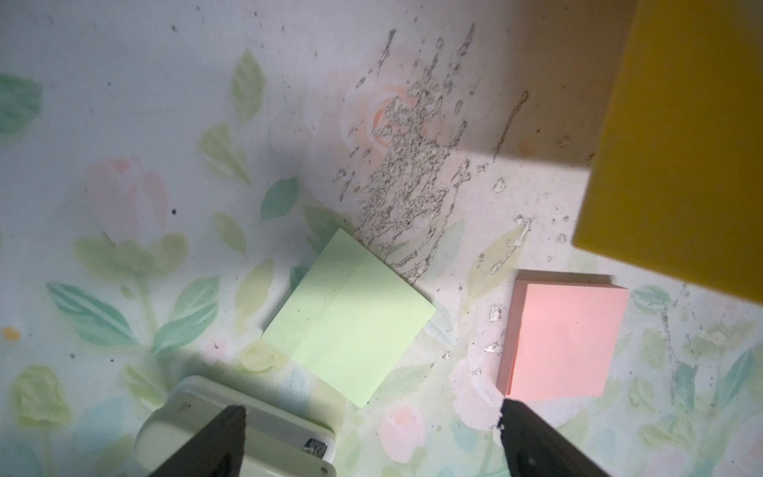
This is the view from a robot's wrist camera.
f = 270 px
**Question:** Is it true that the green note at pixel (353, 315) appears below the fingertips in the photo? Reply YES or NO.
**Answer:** NO

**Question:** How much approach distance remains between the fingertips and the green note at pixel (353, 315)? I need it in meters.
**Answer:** 0.066 meters

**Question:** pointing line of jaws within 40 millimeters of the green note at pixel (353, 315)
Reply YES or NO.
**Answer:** YES

